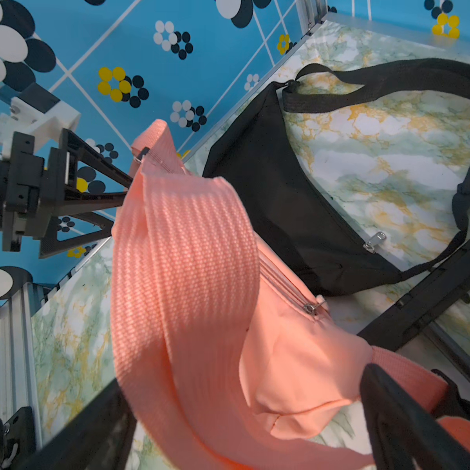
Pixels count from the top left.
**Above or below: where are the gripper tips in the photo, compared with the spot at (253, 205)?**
below

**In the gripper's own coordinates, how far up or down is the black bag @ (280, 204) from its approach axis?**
down by 3.3 cm

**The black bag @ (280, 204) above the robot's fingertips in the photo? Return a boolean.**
true

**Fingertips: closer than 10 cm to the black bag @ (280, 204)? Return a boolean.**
false

